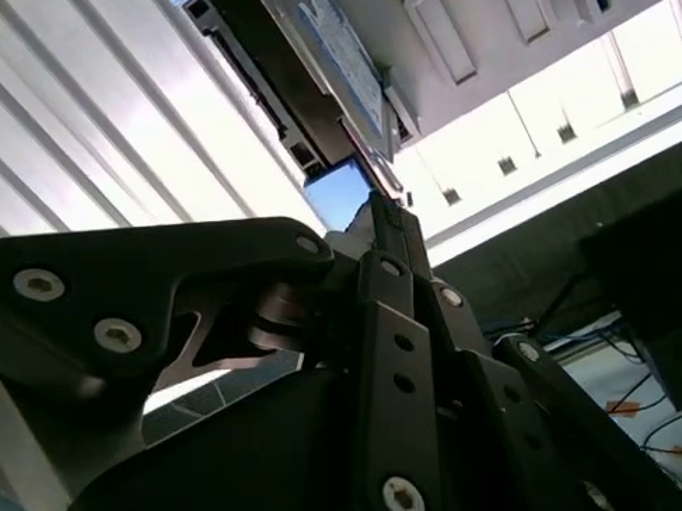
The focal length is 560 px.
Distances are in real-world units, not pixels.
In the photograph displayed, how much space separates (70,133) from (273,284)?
302 mm

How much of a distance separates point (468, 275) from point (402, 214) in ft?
4.01

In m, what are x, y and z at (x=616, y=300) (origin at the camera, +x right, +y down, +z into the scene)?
(0.567, 0.092, 1.125)

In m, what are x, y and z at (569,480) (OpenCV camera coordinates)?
(0.033, 0.032, 0.078)

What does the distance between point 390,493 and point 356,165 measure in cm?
13.6

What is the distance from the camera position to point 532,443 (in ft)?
0.27

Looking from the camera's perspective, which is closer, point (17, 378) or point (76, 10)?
point (17, 378)

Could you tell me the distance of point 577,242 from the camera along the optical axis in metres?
1.28

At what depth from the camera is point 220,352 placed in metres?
0.11

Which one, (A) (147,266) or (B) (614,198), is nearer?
(A) (147,266)

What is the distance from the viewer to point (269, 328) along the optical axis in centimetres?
10.9

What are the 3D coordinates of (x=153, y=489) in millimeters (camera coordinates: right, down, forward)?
(-20, 25, 59)

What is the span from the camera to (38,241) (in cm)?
8.2

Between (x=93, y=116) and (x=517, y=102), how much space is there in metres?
0.26

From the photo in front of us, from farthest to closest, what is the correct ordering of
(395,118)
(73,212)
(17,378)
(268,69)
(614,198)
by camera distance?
(614,198) > (73,212) > (395,118) > (268,69) > (17,378)

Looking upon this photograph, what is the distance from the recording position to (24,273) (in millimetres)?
76

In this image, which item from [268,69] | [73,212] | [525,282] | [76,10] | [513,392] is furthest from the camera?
[525,282]

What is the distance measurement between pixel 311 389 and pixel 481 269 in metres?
1.29

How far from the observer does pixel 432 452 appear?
74 millimetres

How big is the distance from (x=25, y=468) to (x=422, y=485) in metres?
0.05

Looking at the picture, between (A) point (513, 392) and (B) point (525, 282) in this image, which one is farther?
(B) point (525, 282)

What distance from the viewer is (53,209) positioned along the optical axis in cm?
37.9

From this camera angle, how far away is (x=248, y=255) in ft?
0.33
